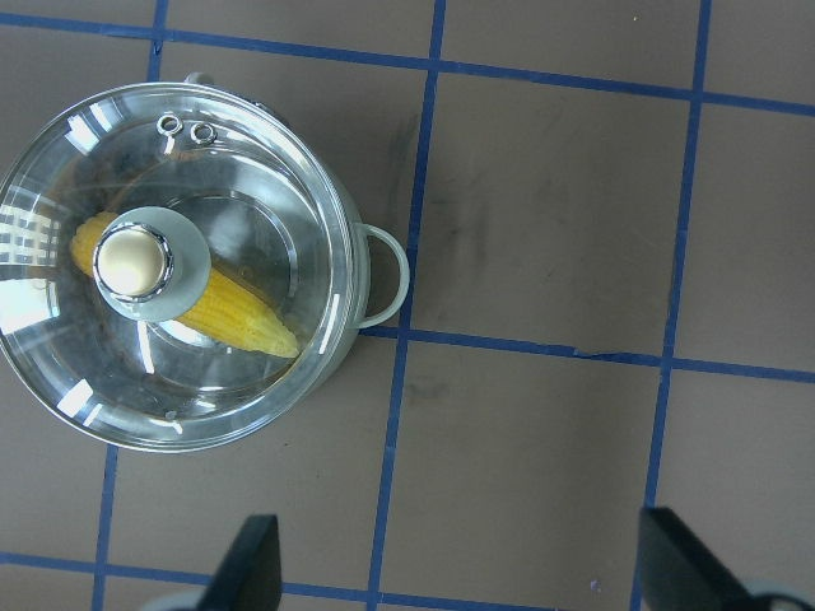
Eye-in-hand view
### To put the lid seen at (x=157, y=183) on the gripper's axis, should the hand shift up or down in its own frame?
Up.

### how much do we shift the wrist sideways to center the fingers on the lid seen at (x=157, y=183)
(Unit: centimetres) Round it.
Left: 20 centimetres.

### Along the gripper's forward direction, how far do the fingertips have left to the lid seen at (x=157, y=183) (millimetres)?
~299 millimetres.

